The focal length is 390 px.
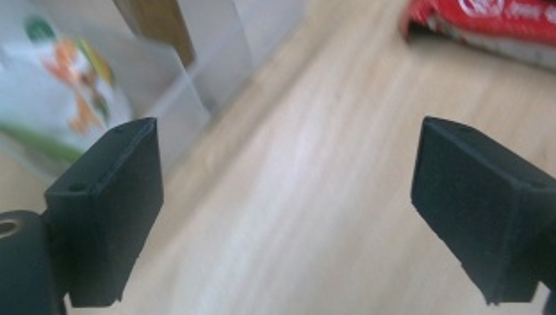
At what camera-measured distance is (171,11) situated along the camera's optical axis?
0.642 ft

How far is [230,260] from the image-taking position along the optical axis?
0.646ft

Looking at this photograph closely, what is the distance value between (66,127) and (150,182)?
0.114m

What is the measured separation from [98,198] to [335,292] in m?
0.136

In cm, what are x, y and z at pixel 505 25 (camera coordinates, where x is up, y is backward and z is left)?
(7.7, -23.0, -13.3)

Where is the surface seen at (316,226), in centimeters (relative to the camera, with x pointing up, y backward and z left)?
(-3.6, -20.1, -2.0)

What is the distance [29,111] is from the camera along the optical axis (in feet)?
0.560

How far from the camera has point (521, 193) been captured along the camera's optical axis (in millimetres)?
72

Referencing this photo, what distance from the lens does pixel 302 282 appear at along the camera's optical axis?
0.607 ft

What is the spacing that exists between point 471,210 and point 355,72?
0.189 metres

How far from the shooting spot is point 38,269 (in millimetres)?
59

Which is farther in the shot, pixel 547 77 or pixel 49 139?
pixel 547 77

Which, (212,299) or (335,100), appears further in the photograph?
(335,100)

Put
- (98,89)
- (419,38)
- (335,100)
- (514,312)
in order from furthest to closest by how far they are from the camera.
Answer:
(419,38)
(335,100)
(98,89)
(514,312)

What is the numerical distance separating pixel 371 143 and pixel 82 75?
172 mm

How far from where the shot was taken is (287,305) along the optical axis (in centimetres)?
18.0

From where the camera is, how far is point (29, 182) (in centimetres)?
25.1

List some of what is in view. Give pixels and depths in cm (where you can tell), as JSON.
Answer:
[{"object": "bin", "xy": [243, 2]}, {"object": "green bag", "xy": [0, 66], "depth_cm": 15.9}]
